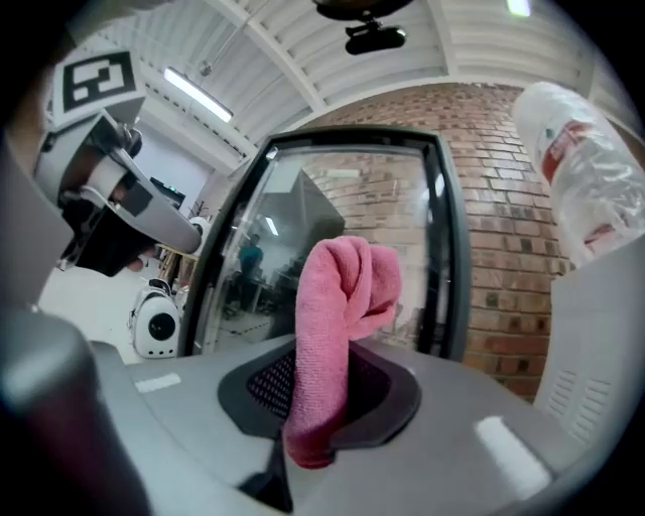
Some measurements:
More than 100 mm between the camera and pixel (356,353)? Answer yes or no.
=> no
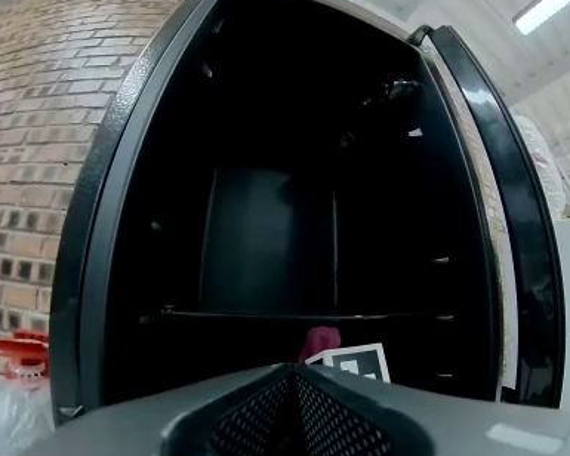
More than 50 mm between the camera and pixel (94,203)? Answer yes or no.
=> yes
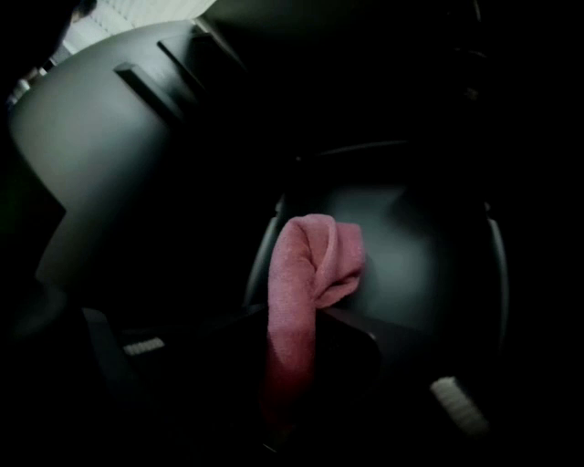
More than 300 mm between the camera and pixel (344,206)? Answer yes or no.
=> no
